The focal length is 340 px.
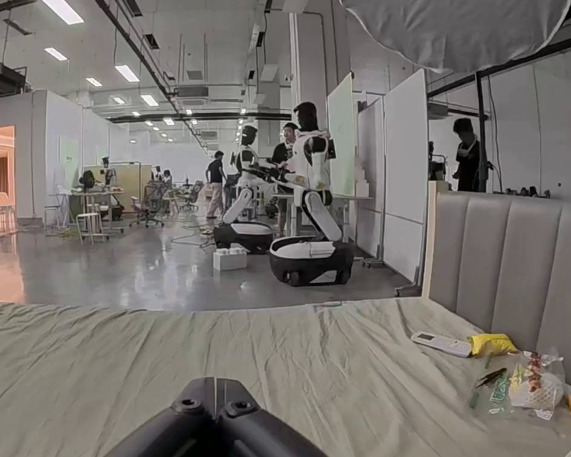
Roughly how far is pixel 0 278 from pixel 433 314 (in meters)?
3.74

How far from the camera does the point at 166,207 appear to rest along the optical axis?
658.5cm

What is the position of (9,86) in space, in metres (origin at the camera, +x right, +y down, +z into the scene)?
(-5.518, -3.072, 5.071)

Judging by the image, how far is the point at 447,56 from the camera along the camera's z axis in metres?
1.01

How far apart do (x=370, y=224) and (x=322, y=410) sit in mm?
3502

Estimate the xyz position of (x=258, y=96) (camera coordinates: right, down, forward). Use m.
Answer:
(-0.532, -2.920, 7.222)

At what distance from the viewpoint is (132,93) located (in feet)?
22.52

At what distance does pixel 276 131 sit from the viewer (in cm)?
717.2

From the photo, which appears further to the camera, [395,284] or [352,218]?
[352,218]

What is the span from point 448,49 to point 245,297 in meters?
2.14

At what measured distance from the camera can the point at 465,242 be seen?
0.90 metres

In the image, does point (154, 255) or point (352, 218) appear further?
point (352, 218)

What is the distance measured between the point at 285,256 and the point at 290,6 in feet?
13.03

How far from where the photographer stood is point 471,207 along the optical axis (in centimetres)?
87.1

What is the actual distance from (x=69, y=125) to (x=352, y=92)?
5.94m

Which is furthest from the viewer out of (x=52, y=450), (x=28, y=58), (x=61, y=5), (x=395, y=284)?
(x=28, y=58)

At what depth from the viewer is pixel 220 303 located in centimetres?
242.2

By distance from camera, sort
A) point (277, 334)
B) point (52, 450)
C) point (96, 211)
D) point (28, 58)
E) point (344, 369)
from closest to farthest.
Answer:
1. point (52, 450)
2. point (344, 369)
3. point (277, 334)
4. point (96, 211)
5. point (28, 58)

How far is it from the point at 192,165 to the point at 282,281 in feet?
15.65

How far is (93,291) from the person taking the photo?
252.5 centimetres

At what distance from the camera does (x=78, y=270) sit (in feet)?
10.17

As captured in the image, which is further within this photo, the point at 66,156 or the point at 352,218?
the point at 66,156

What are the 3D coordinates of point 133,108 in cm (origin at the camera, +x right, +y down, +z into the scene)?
(-332.5, -273.3, 684.9)
